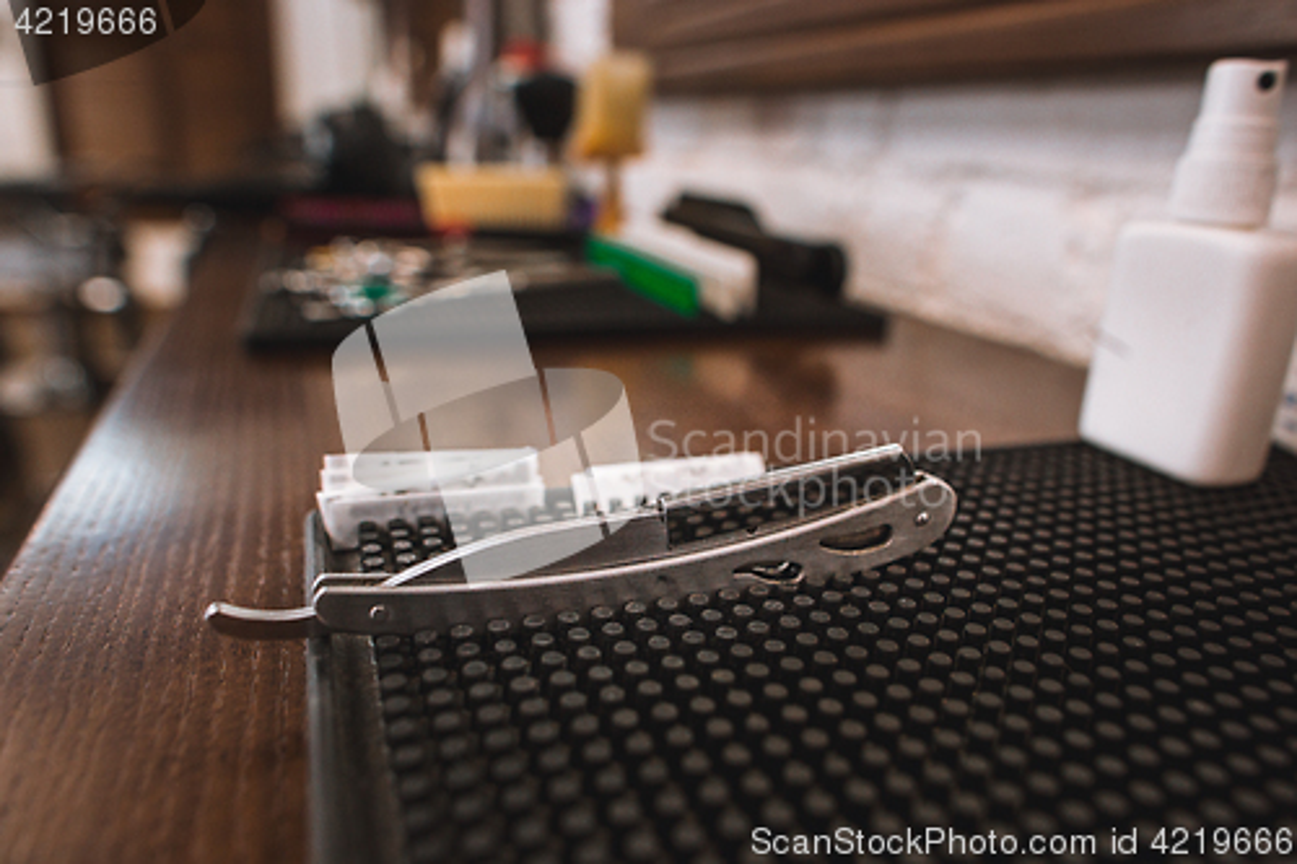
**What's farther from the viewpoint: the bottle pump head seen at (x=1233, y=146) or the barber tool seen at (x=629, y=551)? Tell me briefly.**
the bottle pump head

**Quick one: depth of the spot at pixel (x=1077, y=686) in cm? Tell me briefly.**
About 19.3cm from the camera.

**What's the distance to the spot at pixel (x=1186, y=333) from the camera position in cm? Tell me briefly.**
Looks like 29.3cm.

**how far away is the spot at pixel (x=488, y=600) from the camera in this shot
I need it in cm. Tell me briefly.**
20.1cm from the camera.

